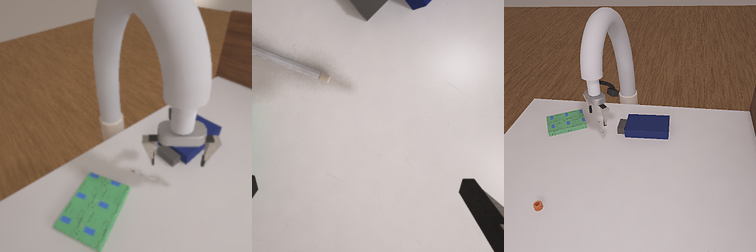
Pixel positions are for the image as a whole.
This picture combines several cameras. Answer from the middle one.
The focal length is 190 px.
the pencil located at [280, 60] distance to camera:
16.3 cm
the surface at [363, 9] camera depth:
13.1 cm
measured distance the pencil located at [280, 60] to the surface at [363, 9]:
8.8 cm
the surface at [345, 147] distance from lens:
22.1 cm
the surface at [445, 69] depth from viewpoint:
18.8 cm
